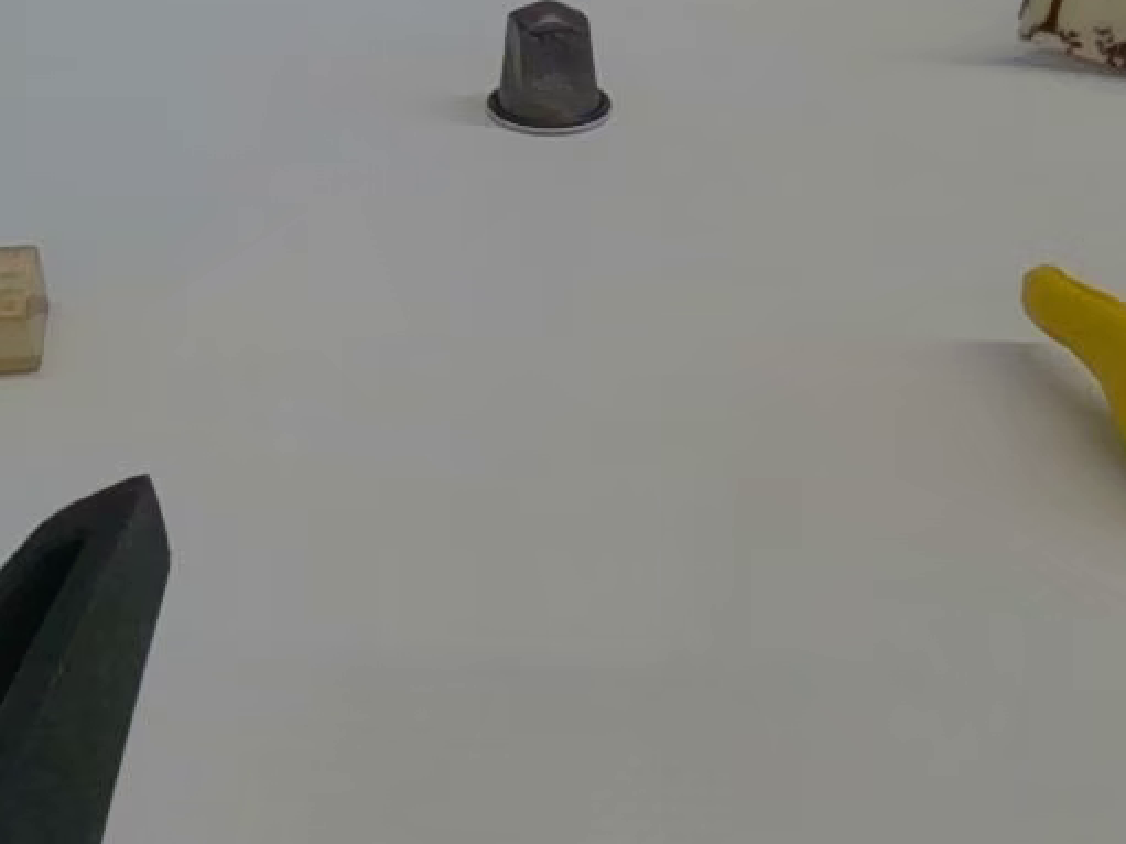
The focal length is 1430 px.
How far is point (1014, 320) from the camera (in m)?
0.330
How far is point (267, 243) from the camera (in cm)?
34.6
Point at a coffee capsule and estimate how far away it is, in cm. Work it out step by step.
Location: (547, 67)
Edge pixels: (542, 132), (571, 7)
Apparent size = √((571 - 542)² + (132 - 7)²) = 128 px
Actual size ≈ 3.4 cm
Depth = focal length · actual size / apparent size = 1430 · 3.4 / 128 = 38.0 cm
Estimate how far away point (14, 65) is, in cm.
41.9
